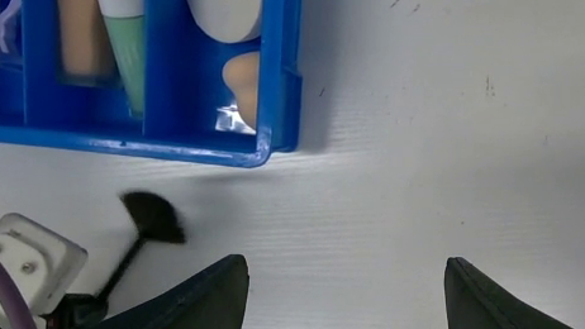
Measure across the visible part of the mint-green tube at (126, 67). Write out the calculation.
True size ≈ 5.5 cm
Opposite edges: (124, 18), (128, 99)
Size in the image = √((128 − 124)² + (99 − 18)²) = 81 px
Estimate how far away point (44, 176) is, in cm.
39.2
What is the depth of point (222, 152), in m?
0.286
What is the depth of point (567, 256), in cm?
35.3
